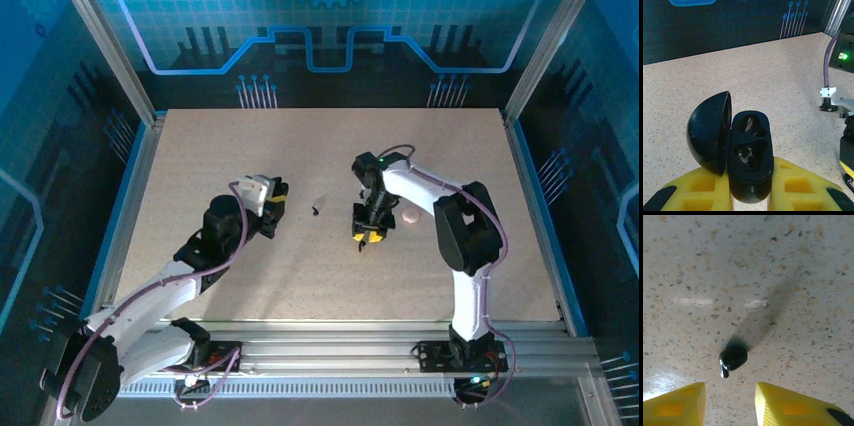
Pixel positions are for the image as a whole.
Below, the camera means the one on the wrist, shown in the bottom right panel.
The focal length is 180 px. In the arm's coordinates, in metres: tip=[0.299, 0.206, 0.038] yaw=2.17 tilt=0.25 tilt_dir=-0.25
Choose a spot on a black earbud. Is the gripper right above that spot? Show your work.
Black earbud: pixel (732, 357)
Spot straight below the gripper: (735, 365)
Offset right in the image ≈ -0.002 m
Offset up in the image ≈ 0.004 m
Image right, in the arm's axes = (cos(yaw), sin(yaw)) = (cos(2.17), sin(2.17)) = (-0.564, 0.826)
Image up, in the arm's axes = (-sin(yaw), cos(yaw)) = (-0.826, -0.564)
Move = offset right * image right + offset up * image up = -0.002 * (-0.564, 0.826) + 0.004 * (-0.826, -0.564) = (-0.002, -0.004) m
Target = tip + move = (0.299, 0.206) + (-0.002, -0.004) = (0.297, 0.202) m
Length of the move = sqrt((-0.002)^2 + (-0.004)^2) = 0.004 m
Lined up (within 0.02 m)? 0.004 < 0.02, so yes
